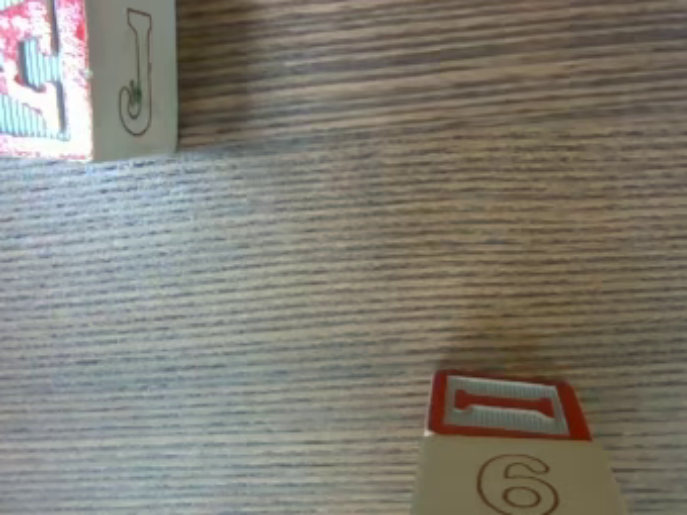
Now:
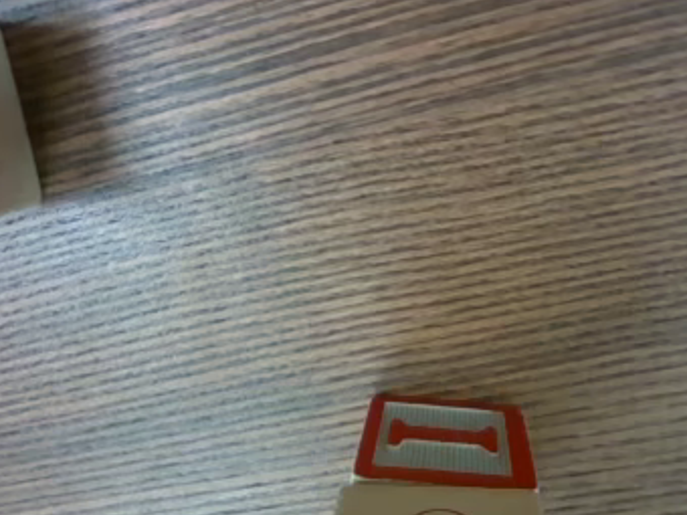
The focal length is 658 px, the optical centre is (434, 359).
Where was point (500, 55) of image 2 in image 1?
[614, 84]
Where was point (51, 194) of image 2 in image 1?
[184, 145]
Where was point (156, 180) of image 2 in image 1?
[286, 147]
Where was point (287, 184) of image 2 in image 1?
[404, 169]
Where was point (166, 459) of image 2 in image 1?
[237, 406]
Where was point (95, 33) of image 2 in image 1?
[259, 8]
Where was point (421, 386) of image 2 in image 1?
[488, 370]
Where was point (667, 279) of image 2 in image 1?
out of view
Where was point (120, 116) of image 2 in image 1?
[265, 84]
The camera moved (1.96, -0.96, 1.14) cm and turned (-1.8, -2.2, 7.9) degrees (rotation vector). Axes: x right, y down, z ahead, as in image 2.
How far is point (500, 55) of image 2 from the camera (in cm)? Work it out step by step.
Same point in image 1: (614, 84)
Lens distortion: small
Corrected for the turn = (614, 84) rotated by (1.8, 2.2, -7.9) degrees = (602, 32)
Parallax in x = 602 - 500 = 102 px
Pixels from centre = 602 - 434 = 168 px
Depth = (focal length * move right - pixels from centre * move ahead) / parallax = (658 * 1.96 - 168 * 1.14) / 102 = (1289.68 - 191.52) / 102 = 1098.16 / 102 = 10.8 cm
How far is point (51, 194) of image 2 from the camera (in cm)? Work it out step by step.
Same point in image 1: (184, 145)
Lens distortion: small
Corrected for the turn = (184, 145) rotated by (1.8, 2.2, -7.9) degrees = (182, 160)
Parallax in x = 182 - 51 = 131 px
Pixels from centre = 182 - 434 = -252 px
Depth = (focal length * move right - pixels from centre * move ahead) / parallax = (658 * 1.96 - (-252) * 1.14) / 131 = (1289.68 - (-287.28)) / 131 = 1576.96 / 131 = 12.0 cm
